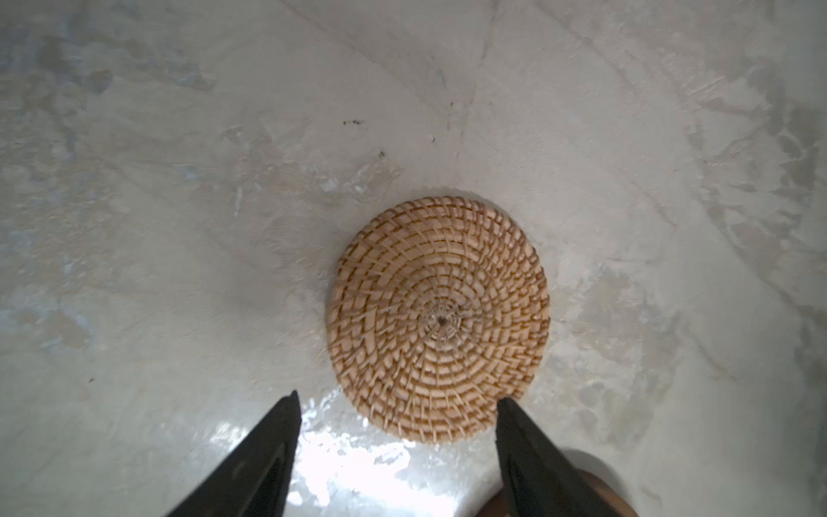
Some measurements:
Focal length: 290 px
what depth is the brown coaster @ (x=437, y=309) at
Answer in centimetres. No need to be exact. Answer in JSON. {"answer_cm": 13}
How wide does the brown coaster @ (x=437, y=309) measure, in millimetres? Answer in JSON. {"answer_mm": 105}
